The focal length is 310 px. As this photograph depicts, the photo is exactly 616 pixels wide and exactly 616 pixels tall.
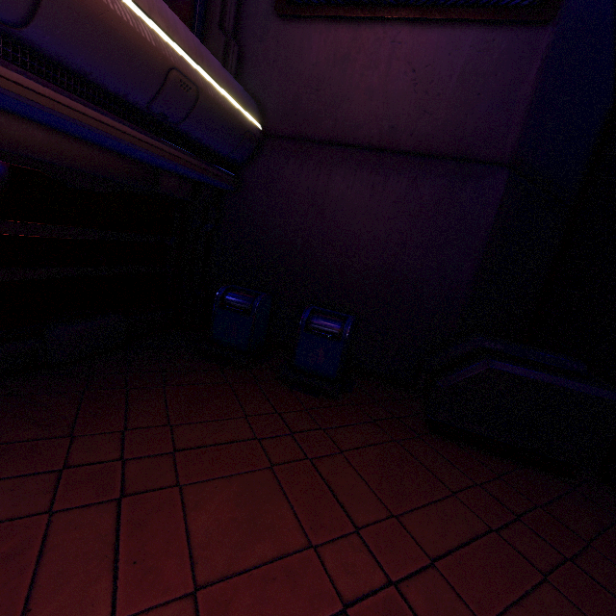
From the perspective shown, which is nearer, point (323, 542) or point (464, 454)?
point (323, 542)

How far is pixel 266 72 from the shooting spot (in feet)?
18.9

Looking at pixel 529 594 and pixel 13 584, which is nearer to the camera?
pixel 13 584

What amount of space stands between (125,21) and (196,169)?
2048mm

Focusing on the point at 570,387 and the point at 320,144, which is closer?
the point at 570,387

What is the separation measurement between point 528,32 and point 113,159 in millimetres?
6392

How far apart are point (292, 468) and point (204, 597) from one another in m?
1.34

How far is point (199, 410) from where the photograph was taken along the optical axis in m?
3.83

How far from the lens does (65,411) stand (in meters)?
3.34

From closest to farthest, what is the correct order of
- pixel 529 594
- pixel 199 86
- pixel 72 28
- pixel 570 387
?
pixel 529 594 → pixel 72 28 → pixel 570 387 → pixel 199 86

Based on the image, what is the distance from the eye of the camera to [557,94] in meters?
5.04

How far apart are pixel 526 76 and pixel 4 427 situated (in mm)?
7965

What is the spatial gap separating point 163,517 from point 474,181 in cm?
600

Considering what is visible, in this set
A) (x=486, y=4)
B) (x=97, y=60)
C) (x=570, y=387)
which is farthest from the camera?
(x=486, y=4)

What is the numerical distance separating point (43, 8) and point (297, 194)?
156 inches

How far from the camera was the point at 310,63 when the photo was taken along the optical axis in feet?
18.1

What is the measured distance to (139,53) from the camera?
3.23 m

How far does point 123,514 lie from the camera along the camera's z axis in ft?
7.77

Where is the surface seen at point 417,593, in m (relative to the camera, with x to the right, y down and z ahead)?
(0.79, 2.07, 2.24)

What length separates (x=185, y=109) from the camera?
4.13m

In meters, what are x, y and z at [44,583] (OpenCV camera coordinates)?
(-1.59, 1.66, 1.86)

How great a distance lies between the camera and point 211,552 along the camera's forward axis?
222 centimetres

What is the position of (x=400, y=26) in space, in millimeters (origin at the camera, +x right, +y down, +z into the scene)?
(1520, -4606, 5039)
